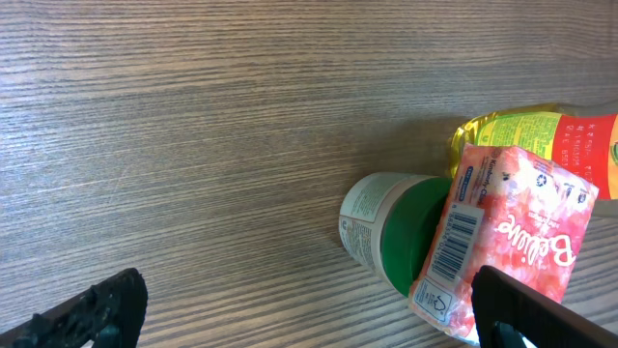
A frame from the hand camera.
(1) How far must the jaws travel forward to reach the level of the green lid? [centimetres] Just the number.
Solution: 4.7
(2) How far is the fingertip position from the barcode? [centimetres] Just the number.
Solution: 6.1
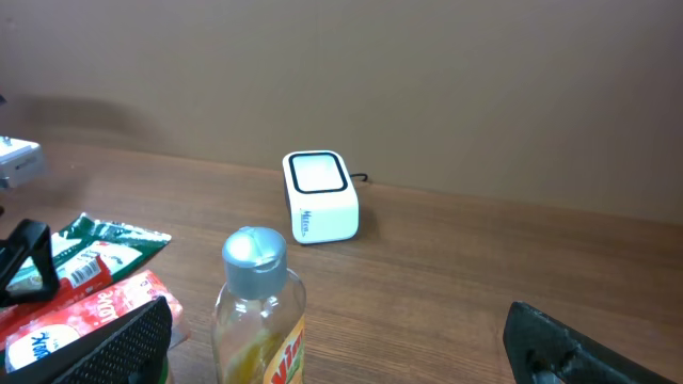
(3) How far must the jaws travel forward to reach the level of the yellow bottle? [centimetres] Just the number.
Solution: 5.8
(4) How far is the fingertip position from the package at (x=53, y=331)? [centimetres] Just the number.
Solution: 17.7
